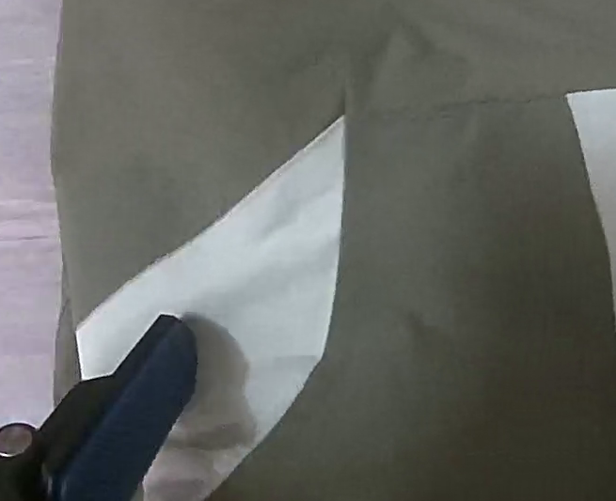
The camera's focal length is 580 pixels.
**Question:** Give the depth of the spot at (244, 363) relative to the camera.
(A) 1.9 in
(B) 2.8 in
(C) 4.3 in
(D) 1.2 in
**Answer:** (C)

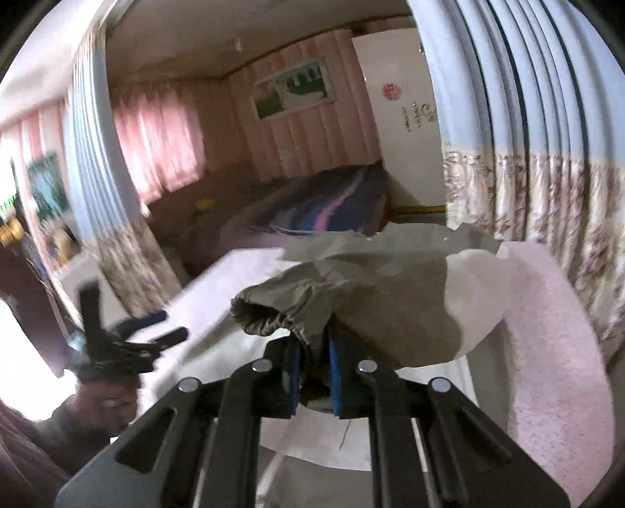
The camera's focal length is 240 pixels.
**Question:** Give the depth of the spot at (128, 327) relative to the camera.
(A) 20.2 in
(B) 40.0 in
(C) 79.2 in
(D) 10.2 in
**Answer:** (D)

